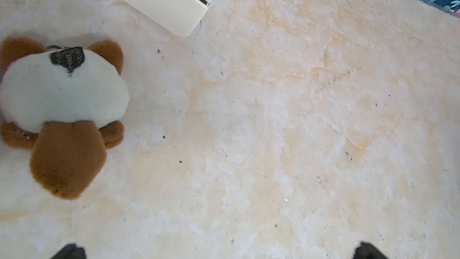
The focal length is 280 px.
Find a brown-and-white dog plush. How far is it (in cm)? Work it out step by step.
Location: (61, 98)
Opposite edges: (59, 196), (64, 48)
Span in pixels = √((64 − 59)² + (196 − 48)²) = 148 px
Real span ≈ 8.5 cm
Depth = focal length × real span / span in pixels = 280 × 8.5 / 148 = 16.1 cm
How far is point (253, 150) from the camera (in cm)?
26.2
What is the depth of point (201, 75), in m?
0.260
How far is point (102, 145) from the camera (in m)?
0.173
